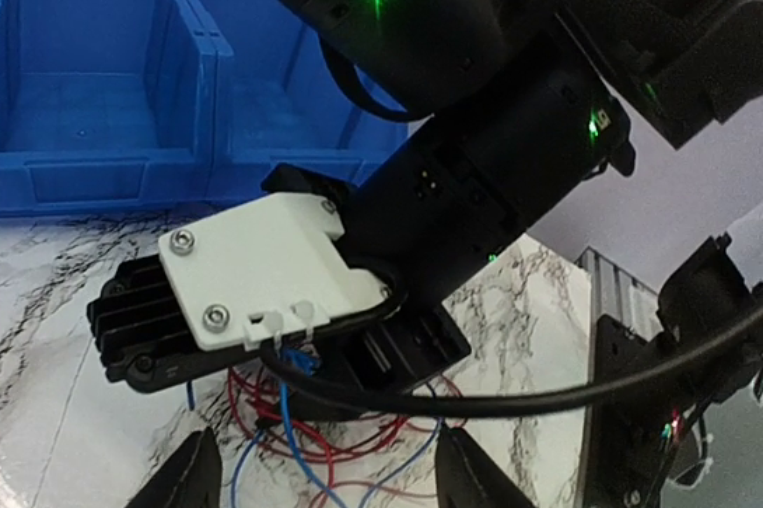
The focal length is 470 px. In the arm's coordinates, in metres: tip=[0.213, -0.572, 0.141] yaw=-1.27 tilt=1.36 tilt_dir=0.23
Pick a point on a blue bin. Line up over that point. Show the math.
Blue bin: at (88, 62)
Going straight down, the gripper lands: below the picture
Gap right in the picture ≈ -0.210 m
Gap up in the picture ≈ 0.371 m
Picture right, in the arm's axes = (cos(yaw), sin(yaw)) = (cos(-1.27), sin(-1.27)) = (0.296, -0.955)
Picture up, in the arm's axes = (-sin(yaw), cos(yaw)) = (0.955, 0.296)
Move = gap right × picture right + gap up × picture up = -0.210 × (0.296, -0.955) + 0.371 × (0.955, 0.296) = (0.292, 0.310) m
New position = tip + move = (0.213, -0.572) + (0.292, 0.310) = (0.505, -0.262) m
Length of the move = √(0.292² + 0.310²) = 0.426 m
Lined up already (within 0.02 m)? 0.426 ≥ 0.02, so no
